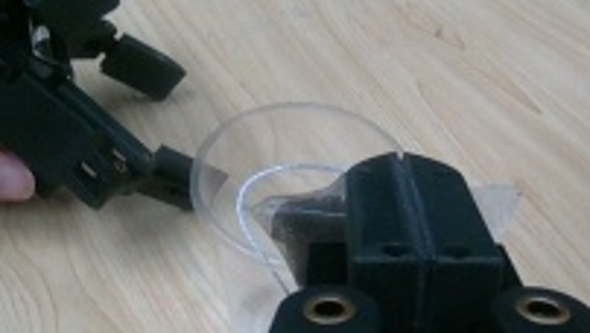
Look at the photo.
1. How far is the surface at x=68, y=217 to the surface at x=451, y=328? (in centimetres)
Around 25.6 cm, point to point.
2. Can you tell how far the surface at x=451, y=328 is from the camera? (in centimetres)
Around 8.1 cm.
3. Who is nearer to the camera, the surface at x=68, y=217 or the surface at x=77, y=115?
Should be the surface at x=77, y=115.
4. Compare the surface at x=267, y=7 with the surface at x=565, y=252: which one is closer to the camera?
The surface at x=565, y=252, it seems.
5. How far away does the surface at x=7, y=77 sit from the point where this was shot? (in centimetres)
23.5 cm from the camera.
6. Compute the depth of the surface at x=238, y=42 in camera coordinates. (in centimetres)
Somewhere near 40.6 cm.
